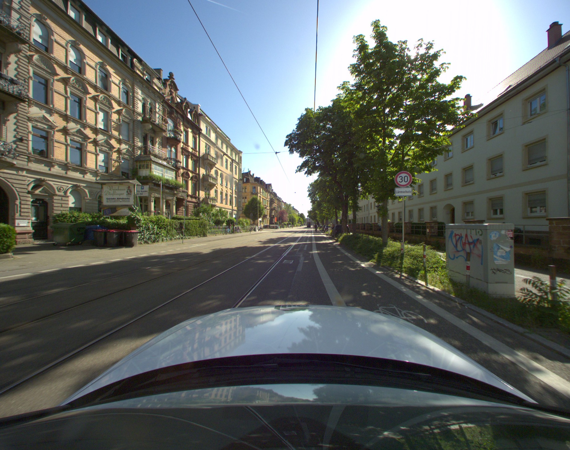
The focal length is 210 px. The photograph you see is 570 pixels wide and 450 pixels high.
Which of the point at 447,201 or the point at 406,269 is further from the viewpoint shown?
the point at 447,201

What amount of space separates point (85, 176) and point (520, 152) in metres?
32.0

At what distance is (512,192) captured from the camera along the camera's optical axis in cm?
1444

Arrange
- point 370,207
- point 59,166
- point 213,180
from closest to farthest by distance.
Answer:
point 59,166, point 213,180, point 370,207

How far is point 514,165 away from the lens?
46.9 feet

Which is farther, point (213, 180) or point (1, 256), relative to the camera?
point (213, 180)

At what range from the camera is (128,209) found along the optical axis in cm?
1545

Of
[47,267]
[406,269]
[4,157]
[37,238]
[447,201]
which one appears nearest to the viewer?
[406,269]

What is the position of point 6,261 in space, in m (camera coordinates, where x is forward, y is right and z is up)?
(8.50, -11.28, -1.48)

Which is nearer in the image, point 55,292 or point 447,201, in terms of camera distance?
point 55,292

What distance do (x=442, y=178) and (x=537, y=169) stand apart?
377 inches

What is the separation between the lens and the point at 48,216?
50.4 feet

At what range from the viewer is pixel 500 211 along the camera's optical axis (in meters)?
15.6

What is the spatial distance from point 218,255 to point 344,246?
858 cm

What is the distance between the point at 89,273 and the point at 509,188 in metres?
23.1

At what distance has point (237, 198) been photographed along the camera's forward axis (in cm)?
5250

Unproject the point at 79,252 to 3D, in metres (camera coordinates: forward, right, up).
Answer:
(11.39, -11.18, -1.51)

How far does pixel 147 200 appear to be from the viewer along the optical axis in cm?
2206

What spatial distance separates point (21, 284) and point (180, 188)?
2535 centimetres

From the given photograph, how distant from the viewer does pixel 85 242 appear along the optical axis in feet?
46.0

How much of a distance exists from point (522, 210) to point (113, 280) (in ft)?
70.8

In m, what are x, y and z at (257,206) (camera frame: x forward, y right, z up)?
(57.26, -8.54, 4.47)

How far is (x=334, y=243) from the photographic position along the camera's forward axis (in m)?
16.9
